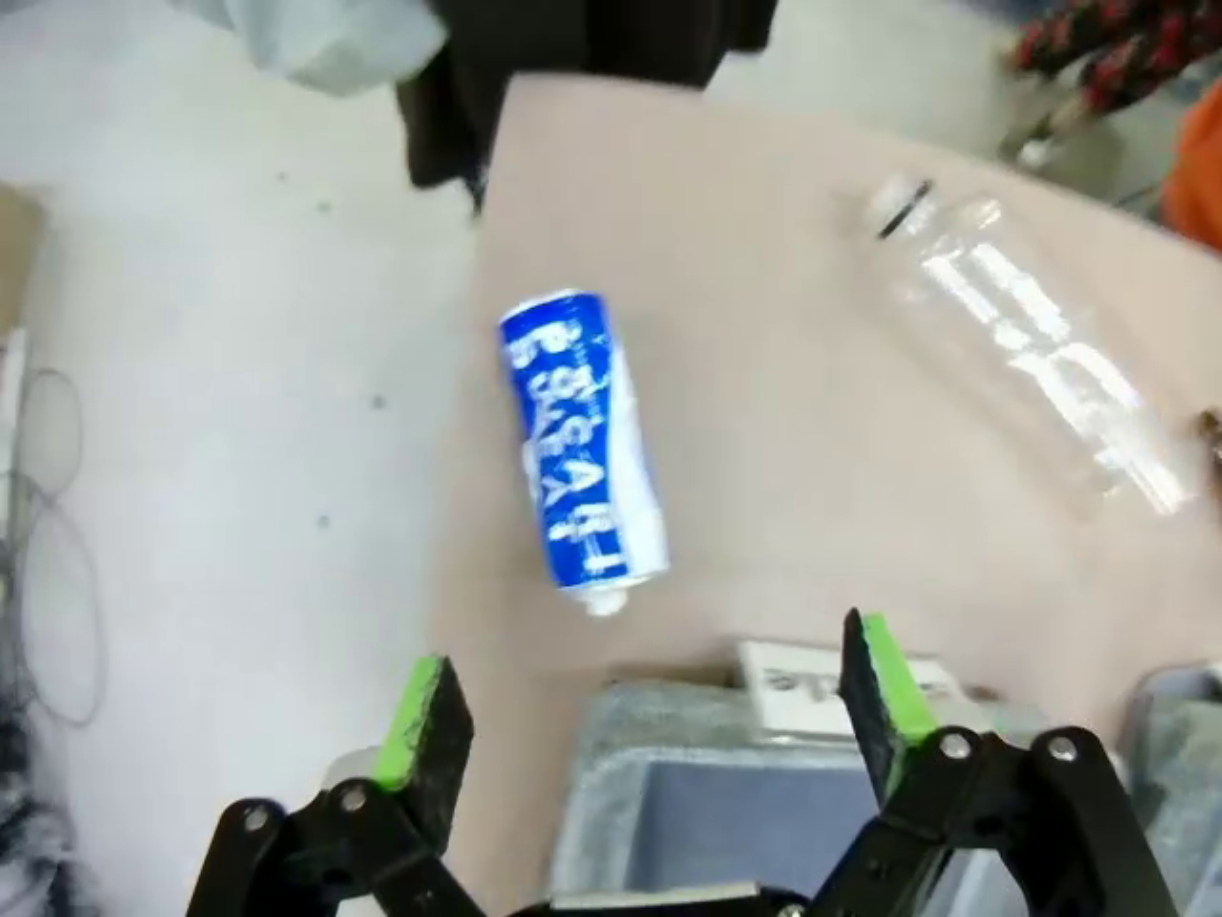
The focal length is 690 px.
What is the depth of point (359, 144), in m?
1.201
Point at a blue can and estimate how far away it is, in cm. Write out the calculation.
Pixel: (583, 457)
Endpoints: (548, 296), (619, 607)
Size in pixels = √((619 − 548)² + (607 − 296)²) = 319 px
Real size ≈ 13.8 cm
Depth = focal length × real size ÷ size in pixels = 690 × 13.8 ÷ 319 = 29.8 cm
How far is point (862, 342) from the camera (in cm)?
35.0
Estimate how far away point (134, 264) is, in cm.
117.7
